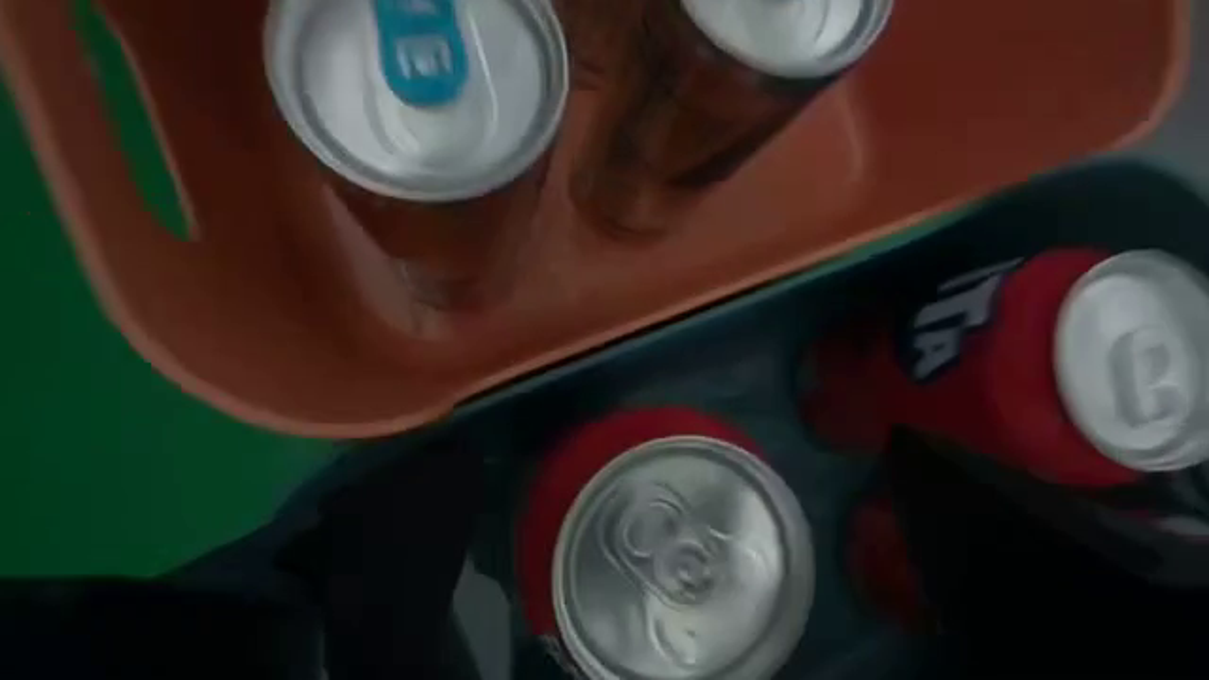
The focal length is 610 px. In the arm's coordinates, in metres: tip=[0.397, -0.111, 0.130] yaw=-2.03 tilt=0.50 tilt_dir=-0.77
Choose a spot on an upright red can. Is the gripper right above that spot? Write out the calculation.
Upright red can: at (660, 548)
Going straight down, the gripper lands at: (645, 440)
Error right in the image ≈ 0.003 m
Error up in the image ≈ -0.023 m
Image right, in the arm's axes = (cos(yaw), sin(yaw)) = (cos(-2.03), sin(-2.03)) = (-0.443, -0.896)
Image up, in the arm's axes = (-sin(yaw), cos(yaw)) = (0.896, -0.443)
Move = error right · image right + error up · image up = 0.003 · (-0.443, -0.896) + (-0.023) · (0.896, -0.443) = (-0.022, 0.008) m
Target = tip + move = (0.397, -0.111) + (-0.022, 0.008) = (0.375, -0.103) m
Length of the move = √((-0.022)² + 0.008²) = 0.023 m
Lined up (within 0.02 m)? 0.023 ≥ 0.02, so no
